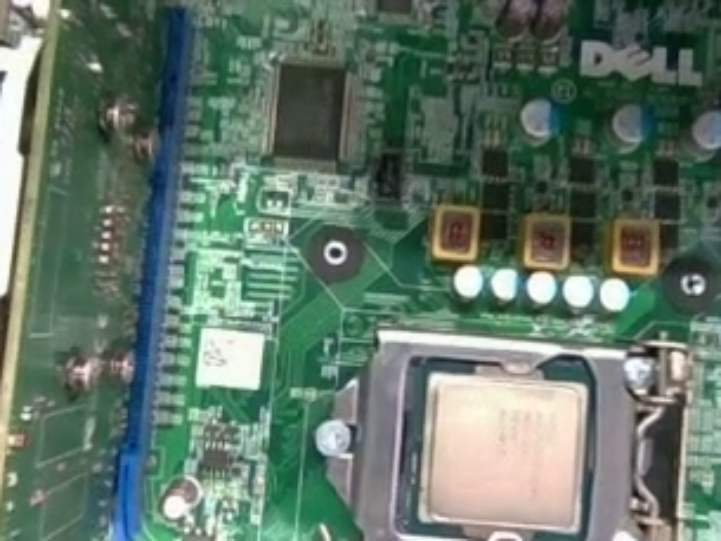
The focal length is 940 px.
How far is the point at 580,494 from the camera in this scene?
0.620 ft

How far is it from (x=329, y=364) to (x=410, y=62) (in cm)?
6.6

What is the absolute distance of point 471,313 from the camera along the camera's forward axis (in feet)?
0.64

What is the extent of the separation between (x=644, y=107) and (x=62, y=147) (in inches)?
4.77

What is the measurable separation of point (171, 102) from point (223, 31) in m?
0.02

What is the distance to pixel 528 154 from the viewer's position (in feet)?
0.65

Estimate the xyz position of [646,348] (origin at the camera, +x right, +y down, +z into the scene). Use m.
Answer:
(0.059, 0.016, 0.194)

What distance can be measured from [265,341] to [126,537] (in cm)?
4.7

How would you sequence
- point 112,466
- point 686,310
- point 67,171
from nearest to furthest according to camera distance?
point 67,171
point 112,466
point 686,310

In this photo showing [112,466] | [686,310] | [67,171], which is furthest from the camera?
[686,310]

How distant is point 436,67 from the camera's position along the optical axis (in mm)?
200

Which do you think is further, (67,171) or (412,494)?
(412,494)

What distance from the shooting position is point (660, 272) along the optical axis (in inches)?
7.74

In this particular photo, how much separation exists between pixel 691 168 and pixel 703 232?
1.4 centimetres

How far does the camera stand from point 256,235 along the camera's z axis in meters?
0.20

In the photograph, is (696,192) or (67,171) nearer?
(67,171)

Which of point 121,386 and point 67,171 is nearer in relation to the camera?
point 67,171

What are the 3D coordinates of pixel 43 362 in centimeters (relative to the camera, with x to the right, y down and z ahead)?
(-4.5, 1.3, 13.3)

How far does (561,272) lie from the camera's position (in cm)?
19.2

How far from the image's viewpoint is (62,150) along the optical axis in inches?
5.19

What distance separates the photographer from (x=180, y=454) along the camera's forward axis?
19.4cm

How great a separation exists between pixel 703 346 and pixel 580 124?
5.3 centimetres

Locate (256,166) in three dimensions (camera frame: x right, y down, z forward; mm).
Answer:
(-22, -22, 198)
